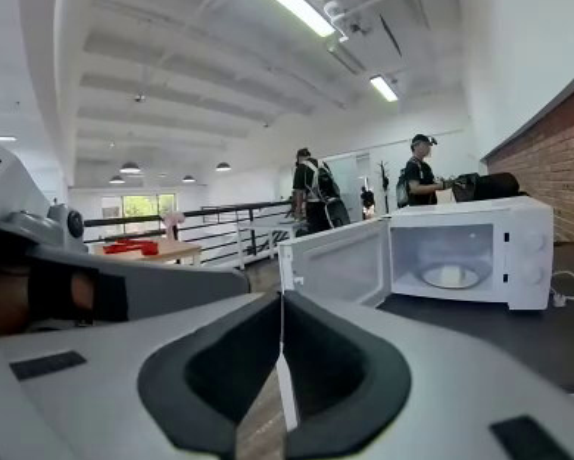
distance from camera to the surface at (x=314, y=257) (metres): 0.47
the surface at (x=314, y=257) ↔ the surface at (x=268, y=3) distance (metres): 2.94
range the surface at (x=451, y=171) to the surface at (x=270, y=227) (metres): 3.71
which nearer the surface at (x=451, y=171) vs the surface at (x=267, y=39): surface at (x=267, y=39)
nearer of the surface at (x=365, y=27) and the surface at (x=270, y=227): surface at (x=365, y=27)
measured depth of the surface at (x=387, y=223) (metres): 0.63
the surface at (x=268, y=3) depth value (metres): 1.74
